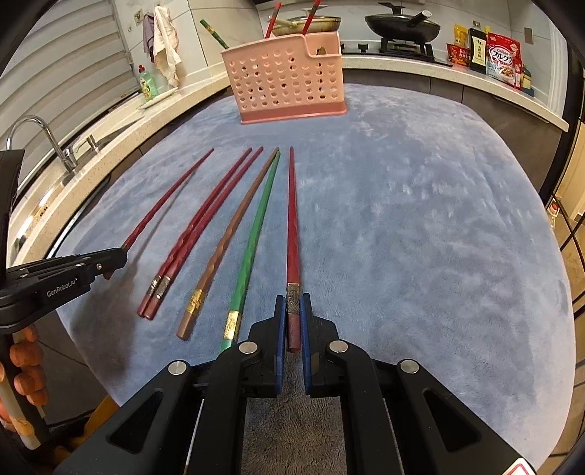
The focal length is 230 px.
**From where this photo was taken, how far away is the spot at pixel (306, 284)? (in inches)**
Roughly 6.1 inches.

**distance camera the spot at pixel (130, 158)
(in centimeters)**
Roughly 41.9 centimeters.

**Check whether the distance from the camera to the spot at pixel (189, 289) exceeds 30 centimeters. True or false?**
False.

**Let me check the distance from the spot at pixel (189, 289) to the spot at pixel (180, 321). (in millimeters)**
Roughly 27 millimeters.

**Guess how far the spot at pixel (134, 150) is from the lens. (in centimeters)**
Roughly 42.5 centimeters.

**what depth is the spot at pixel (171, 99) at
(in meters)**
Roughly 0.586 meters.

